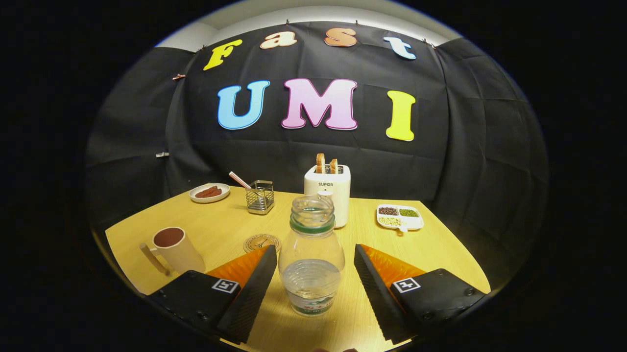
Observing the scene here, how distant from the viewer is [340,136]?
26.55 inches

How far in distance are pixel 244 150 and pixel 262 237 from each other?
55.7 centimetres

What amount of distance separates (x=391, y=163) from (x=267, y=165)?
0.59 m

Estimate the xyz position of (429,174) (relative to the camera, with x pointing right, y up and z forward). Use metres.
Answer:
(0.578, 0.049, 0.686)

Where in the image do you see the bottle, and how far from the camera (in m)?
(311, 259), 0.111 m

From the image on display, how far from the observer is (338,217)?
40.0 cm

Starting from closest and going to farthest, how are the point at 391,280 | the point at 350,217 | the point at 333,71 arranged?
the point at 391,280, the point at 350,217, the point at 333,71

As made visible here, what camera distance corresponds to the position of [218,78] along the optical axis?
0.63 m

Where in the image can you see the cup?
[175,249]

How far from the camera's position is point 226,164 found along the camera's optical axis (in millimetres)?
766

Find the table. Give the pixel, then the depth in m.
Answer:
[441, 244], 0.296 m

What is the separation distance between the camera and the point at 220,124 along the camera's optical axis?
0.70m

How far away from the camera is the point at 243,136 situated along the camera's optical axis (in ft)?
2.34

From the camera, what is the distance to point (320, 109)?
64.9cm

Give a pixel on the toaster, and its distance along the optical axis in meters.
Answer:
(330, 187), 0.376 meters

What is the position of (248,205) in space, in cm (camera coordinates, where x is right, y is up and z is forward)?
(-22.6, -8.5, 48.9)

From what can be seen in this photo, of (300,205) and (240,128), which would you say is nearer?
(300,205)

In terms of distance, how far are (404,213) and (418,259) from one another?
0.720 ft

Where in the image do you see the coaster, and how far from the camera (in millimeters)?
[261,242], 336 millimeters

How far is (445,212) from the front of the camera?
25.87 inches

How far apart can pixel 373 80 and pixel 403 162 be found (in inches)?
19.07

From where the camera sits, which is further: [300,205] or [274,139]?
[274,139]
